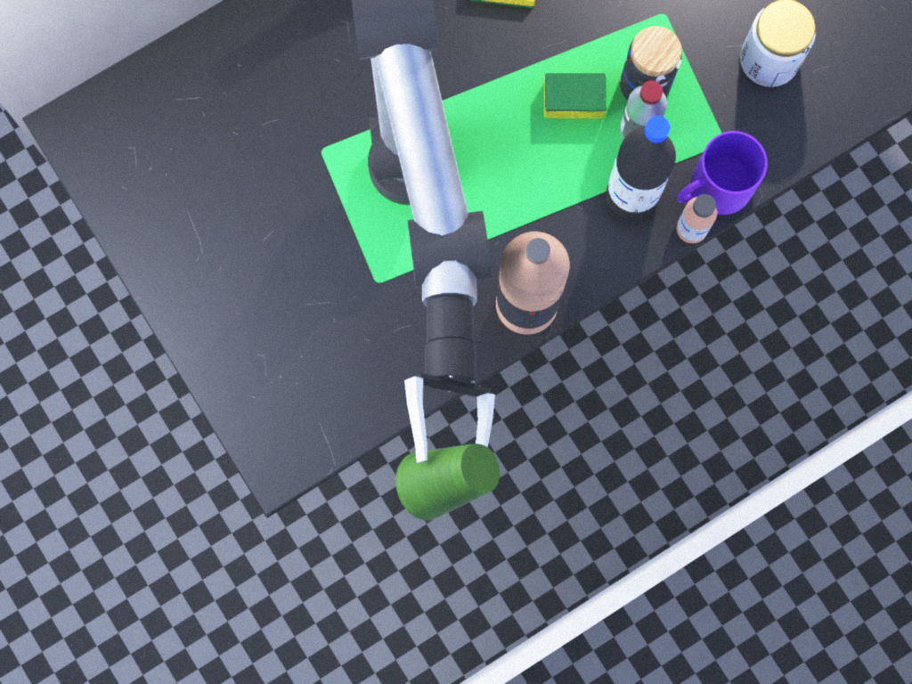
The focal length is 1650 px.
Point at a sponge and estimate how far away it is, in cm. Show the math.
Location: (574, 95)
Opposite edges: (544, 95), (606, 95)
Size in the image = 606 - 544 = 62 px
True size ≈ 8.8 cm
Depth = focal length × true size / size in the image = 1650 × 8.8 / 62 = 234.2 cm
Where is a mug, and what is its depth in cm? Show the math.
Location: (728, 172)
Opposite edges: (699, 160), (754, 191)
Size in the image = √((754 - 699)² + (191 - 160)²) = 63 px
True size ≈ 9.1 cm
Depth = focal length × true size / size in the image = 1650 × 9.1 / 63 = 238.3 cm
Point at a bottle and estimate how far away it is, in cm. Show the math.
Location: (641, 170)
Opposite edges: (617, 158), (669, 176)
Size in the image = √((669 - 617)² + (176 - 158)²) = 55 px
True size ≈ 7.3 cm
Depth = focal length × true size / size in the image = 1650 × 7.3 / 55 = 219.0 cm
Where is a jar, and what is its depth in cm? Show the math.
Location: (777, 43)
Opposite edges: (751, 29), (805, 56)
Size in the image = √((805 - 751)² + (56 - 29)²) = 60 px
True size ≈ 8.4 cm
Depth = focal length × true size / size in the image = 1650 × 8.4 / 60 = 231.0 cm
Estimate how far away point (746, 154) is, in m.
2.340
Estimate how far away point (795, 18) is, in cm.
229.2
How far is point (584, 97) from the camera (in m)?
2.363
